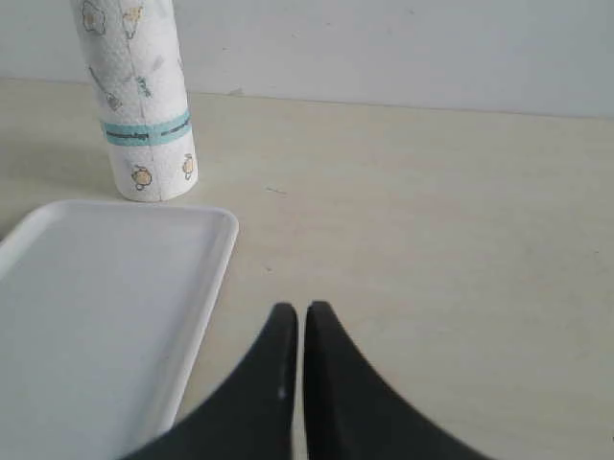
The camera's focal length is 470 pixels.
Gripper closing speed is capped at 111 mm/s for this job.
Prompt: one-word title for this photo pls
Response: Tabletop

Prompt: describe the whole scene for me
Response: A light wood-toned tabletop sits against a pale wall, with a white tray at the left and a patterned white roll with a teal band standing behind it. Dark gripper fingers come in from the bottom edge, and the right side of the table is empty.

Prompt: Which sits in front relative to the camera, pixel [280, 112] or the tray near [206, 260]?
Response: the tray near [206, 260]

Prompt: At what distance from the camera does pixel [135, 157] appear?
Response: 44.2 cm

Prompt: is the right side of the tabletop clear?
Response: Yes, it's clear.

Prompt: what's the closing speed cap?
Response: 111 mm/s

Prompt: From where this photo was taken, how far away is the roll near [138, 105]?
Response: 41.5 cm

